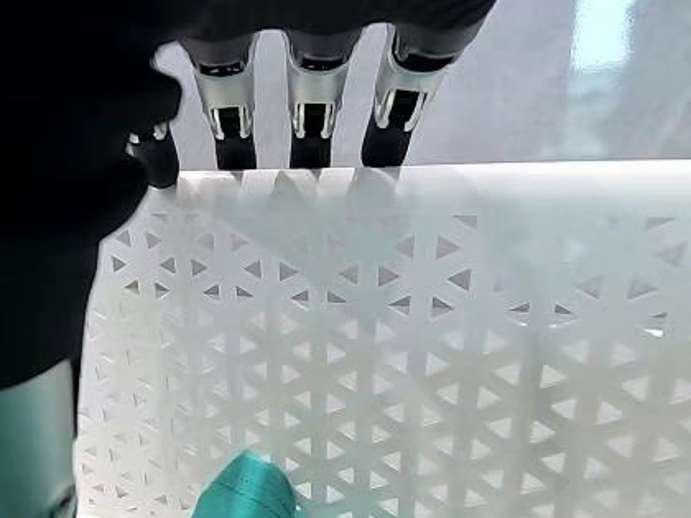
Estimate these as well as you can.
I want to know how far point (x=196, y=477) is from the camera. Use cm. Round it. Estimated at 20cm.
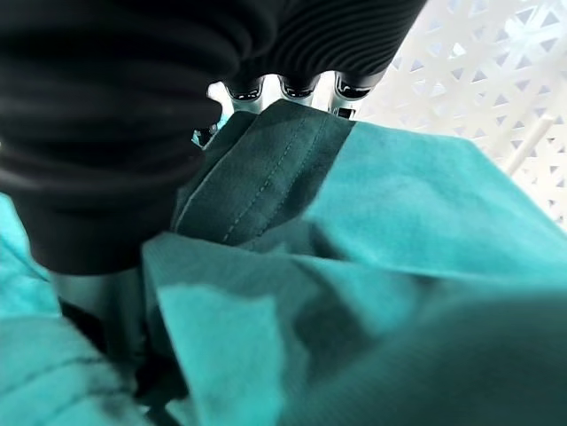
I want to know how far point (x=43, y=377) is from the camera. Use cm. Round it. Estimated at 4cm.
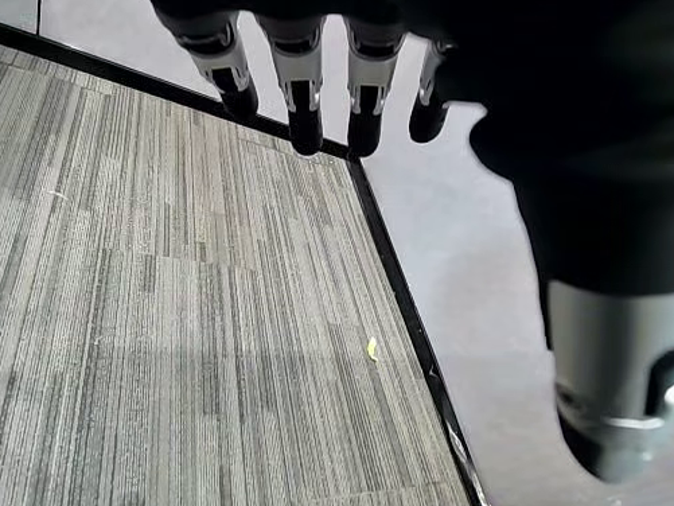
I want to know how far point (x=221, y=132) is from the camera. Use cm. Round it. Estimated at 83cm.
